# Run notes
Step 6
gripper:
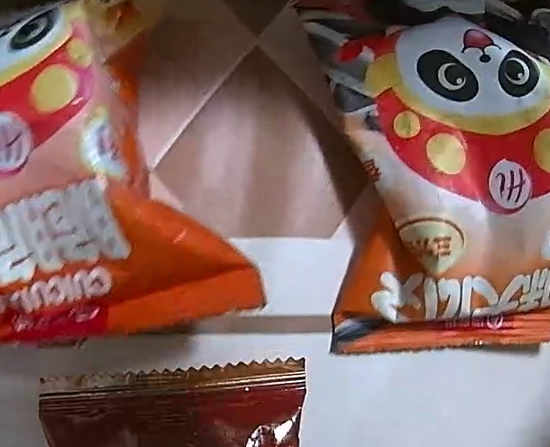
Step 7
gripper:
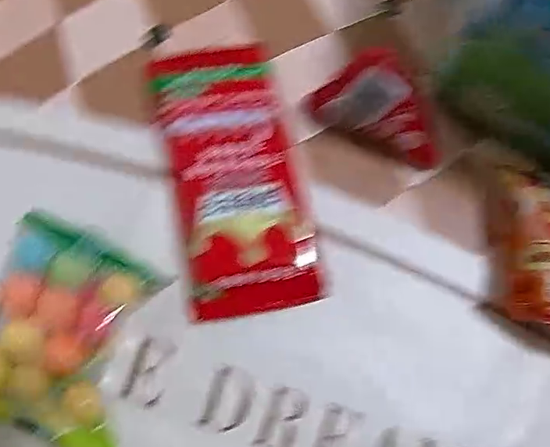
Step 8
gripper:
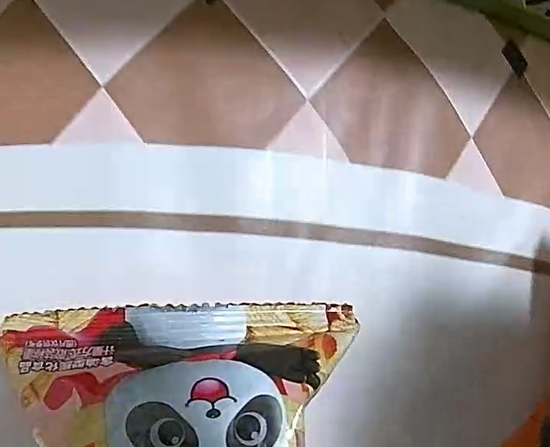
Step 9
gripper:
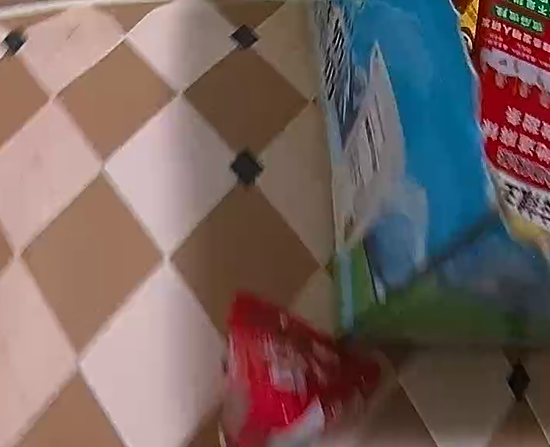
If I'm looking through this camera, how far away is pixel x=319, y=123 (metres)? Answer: about 0.222 meters
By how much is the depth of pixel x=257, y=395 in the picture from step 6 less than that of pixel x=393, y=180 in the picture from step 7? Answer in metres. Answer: 0.144 meters
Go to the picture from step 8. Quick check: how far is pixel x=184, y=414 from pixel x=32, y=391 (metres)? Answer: about 0.029 meters
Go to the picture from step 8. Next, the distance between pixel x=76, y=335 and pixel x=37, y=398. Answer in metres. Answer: about 0.014 meters
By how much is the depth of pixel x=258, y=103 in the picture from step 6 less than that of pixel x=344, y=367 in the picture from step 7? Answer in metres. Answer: 0.081 meters
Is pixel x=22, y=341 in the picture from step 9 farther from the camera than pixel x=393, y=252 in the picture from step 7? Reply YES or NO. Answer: NO
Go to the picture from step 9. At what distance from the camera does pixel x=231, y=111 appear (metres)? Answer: about 0.216 meters
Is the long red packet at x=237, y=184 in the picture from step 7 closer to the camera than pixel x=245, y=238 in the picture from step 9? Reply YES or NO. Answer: NO
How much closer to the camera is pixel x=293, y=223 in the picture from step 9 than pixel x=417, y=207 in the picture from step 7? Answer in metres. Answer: 0.041 meters
